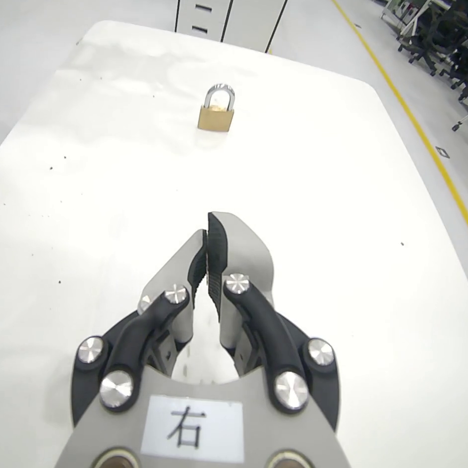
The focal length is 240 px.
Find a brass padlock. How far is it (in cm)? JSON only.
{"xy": [213, 119], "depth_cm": 31.8}
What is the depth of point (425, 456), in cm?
17.6
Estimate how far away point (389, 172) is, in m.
0.350
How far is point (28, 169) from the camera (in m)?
0.250
